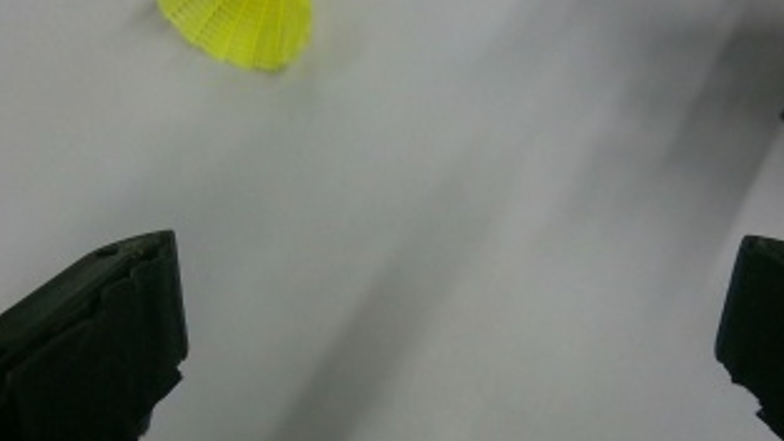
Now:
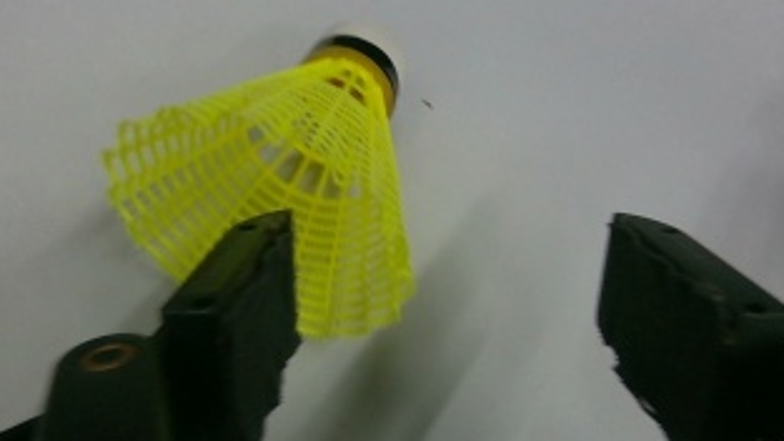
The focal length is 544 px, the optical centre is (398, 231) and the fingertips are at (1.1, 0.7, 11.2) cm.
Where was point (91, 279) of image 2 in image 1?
[141, 47]
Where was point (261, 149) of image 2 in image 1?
out of view
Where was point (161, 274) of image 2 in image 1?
[181, 39]
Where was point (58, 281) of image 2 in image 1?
[123, 49]
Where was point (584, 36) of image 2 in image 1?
out of view
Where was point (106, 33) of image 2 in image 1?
out of view
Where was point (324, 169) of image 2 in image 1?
out of view
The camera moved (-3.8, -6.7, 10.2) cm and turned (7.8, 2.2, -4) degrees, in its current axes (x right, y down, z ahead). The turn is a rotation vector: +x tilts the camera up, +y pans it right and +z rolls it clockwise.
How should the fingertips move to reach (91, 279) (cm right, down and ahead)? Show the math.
Match in image 1: (141, 47)
Lens distortion: small
Corrected for the turn = (141, 47) rotated by (-7.8, -2.2, 4) degrees = (136, 106)
Disparity in y = 106 - 279 = -173 px
Pixels from centre = 106 - 231 = -125 px
Depth = (focal length · move down - pixels from centre · move ahead) / disparity = (544 · (-6.7) - (-125) · 10.2) / (-173) = (-3644.8 - (-1275)) / (-173) = -2369.8 / (-173) = 13.7 cm
Right of the camera = (x - centre x) · depth / focal length = (91 - 398) · 13.7 / 544 = -7.7 cm
Down from the camera = (y - centre y) · depth / focal length = (279 - 231) · 13.7 / 544 = 1.2 cm
From the fingertips = (right, down, depth) - fingertips = (-7.7, 1.2, 13.7) - (1.1, 0.7, 11.2) = (-8.8, 0.5, 2.5) cm
Between the fingers? no
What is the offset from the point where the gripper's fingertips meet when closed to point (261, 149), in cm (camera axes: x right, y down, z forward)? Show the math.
Match in image 1: out of view, so can't triangulate
Depth by eye ≈ 14.1 cm
Right of the camera = (x - centre x) · depth / focal length = (261 - 398) · 14.1 / 544 = -3.6 cm
Down from the camera = (y - centre y) · depth / focal length = (149 - 231) · 14.1 / 544 = -2.1 cm
From the fingertips = (right, down, depth) - fingertips = (-3.6, -2.1, 14.1) - (1.1, 0.7, 11.2) = (-4.7, -2.8, 2.9) cm
Between the fingers? no
